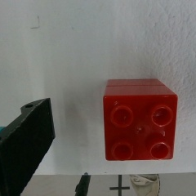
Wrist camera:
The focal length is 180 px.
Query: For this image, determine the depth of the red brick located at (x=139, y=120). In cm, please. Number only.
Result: 7.4
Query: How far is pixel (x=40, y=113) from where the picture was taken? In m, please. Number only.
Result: 0.084
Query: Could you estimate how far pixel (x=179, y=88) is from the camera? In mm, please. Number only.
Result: 111
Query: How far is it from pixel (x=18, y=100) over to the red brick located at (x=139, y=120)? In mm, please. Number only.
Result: 84
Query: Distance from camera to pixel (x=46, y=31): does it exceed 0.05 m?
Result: Yes.
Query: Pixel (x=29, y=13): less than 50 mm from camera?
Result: No.
